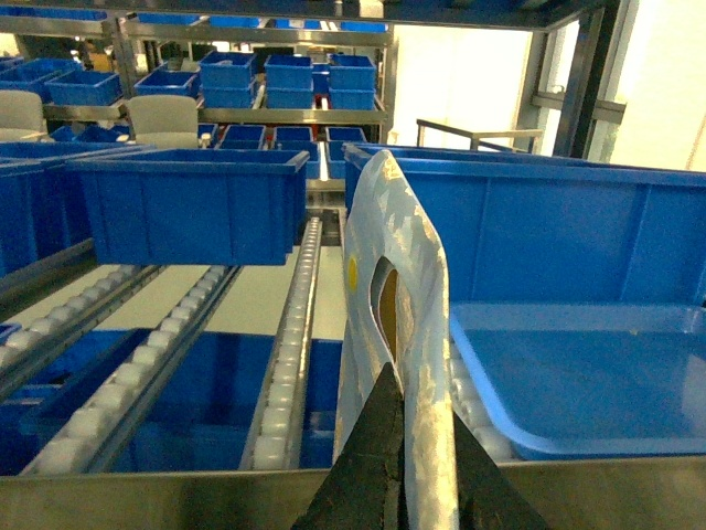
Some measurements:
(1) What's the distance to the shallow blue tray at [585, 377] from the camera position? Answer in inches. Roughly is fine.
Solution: Around 17 in.
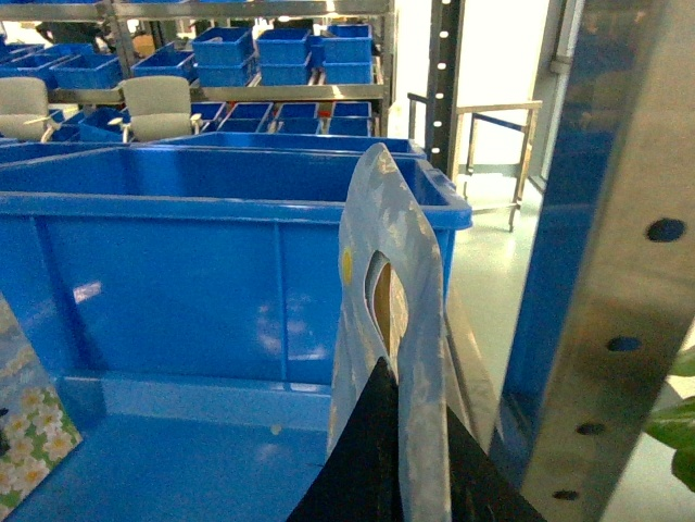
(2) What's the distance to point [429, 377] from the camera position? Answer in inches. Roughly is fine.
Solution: Around 3 in.
